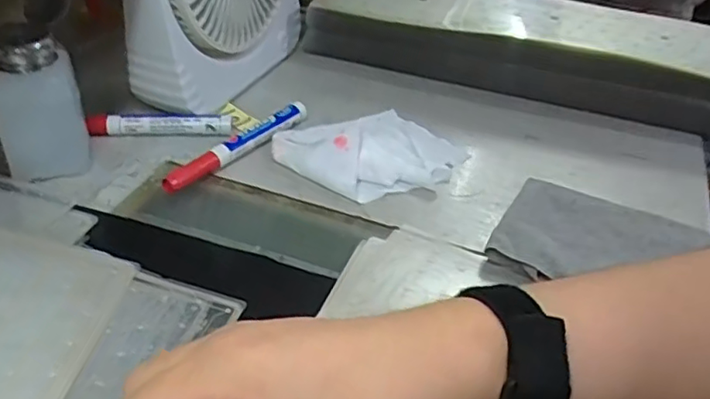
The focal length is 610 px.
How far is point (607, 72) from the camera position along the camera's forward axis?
1.739ft

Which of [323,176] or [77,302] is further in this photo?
[323,176]

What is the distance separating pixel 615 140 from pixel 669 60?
8.2cm

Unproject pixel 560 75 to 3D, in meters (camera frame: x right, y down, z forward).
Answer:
(0.182, -0.110, 0.544)

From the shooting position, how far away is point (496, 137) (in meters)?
0.523

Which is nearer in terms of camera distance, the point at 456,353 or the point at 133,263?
the point at 456,353

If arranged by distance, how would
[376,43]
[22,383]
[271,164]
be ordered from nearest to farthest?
[22,383]
[271,164]
[376,43]

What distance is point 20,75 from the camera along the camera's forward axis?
1.305ft

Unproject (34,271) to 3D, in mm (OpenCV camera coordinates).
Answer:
(-180, 41, 339)

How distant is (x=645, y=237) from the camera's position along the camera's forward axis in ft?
1.354

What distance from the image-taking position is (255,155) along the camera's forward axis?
47.6 centimetres

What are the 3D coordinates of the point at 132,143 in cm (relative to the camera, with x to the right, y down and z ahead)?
(-17.8, -4.5, 48.2)

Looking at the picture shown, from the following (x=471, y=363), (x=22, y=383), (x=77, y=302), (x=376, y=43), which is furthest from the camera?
(x=376, y=43)

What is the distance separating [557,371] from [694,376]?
0.207ft

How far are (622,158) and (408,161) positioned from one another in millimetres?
180

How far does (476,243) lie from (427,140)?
0.123m

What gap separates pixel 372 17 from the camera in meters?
0.579

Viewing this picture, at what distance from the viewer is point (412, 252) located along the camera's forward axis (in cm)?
39.2

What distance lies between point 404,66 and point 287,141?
0.592ft

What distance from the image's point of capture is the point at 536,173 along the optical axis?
476 millimetres

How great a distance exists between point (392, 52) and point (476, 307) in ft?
1.247

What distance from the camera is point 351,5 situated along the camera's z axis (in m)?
0.598

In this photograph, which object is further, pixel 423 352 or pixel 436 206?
pixel 436 206
